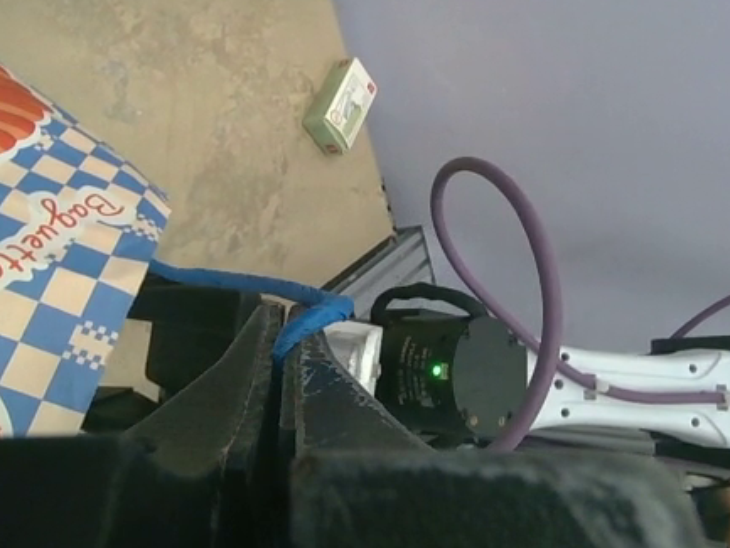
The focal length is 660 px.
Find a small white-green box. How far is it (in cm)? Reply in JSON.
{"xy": [334, 120], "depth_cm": 73.9}
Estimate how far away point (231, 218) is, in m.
0.650
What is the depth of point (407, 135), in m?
0.869
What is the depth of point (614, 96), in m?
0.704
